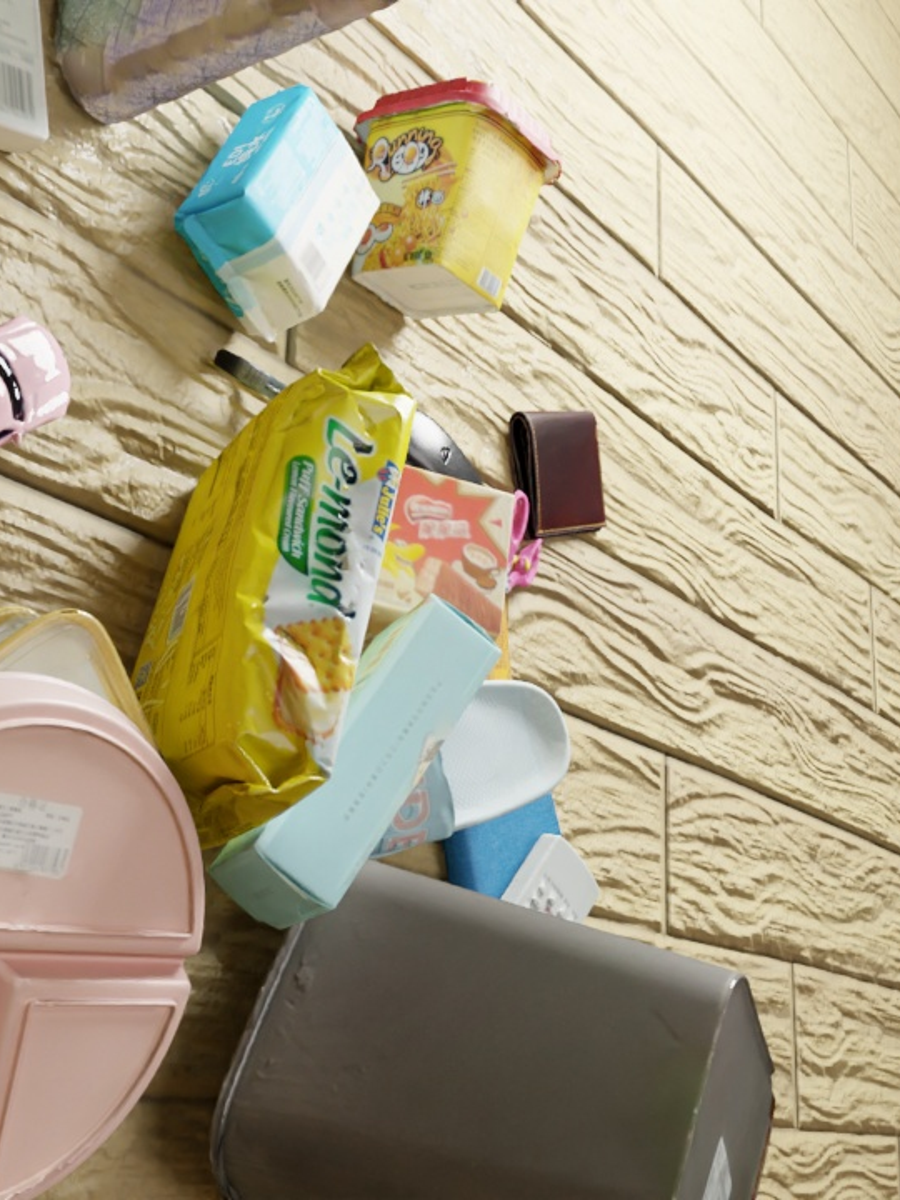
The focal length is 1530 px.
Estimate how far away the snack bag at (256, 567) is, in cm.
76.1
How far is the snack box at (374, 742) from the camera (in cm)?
77.3
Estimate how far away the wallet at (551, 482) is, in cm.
116.0
